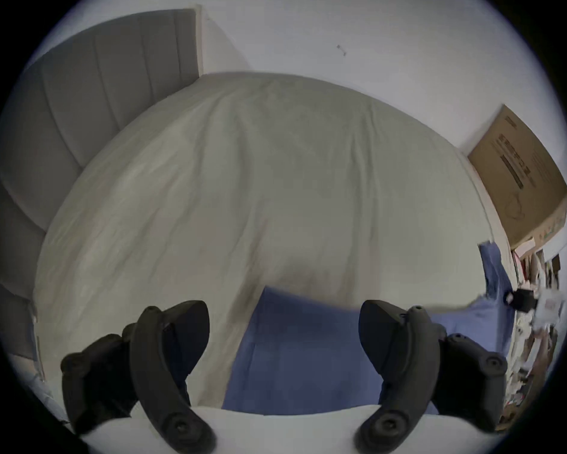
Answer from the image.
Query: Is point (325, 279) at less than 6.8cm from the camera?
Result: No
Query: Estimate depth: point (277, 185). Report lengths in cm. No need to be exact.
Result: 19
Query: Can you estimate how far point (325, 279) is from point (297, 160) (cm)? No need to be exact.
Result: 15
